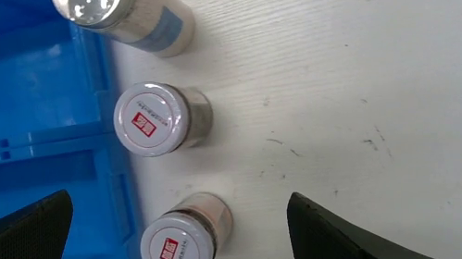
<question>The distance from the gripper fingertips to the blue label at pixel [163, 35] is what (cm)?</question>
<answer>19.7 centimeters</answer>
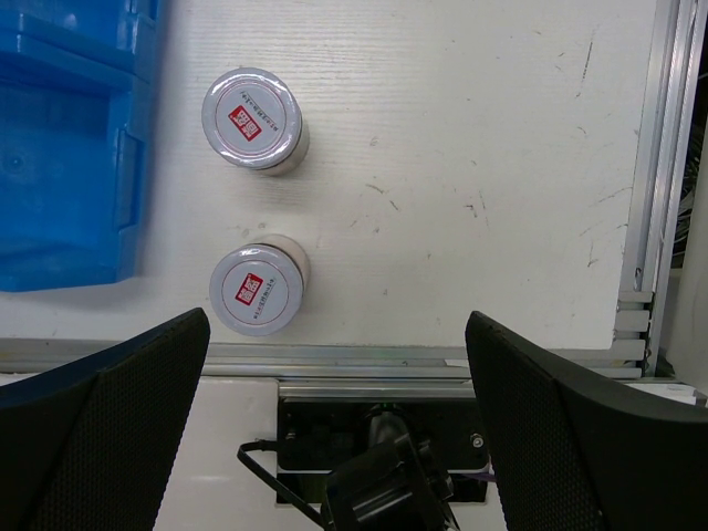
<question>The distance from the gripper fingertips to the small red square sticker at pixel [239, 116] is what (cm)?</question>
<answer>17.8 centimeters</answer>
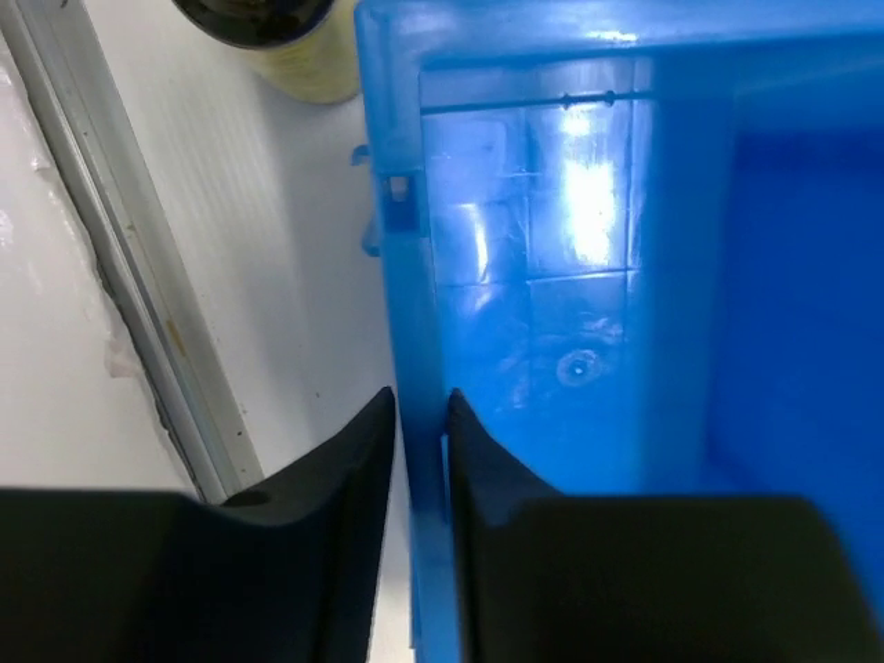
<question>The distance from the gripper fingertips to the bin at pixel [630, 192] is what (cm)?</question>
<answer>12.3 centimeters</answer>
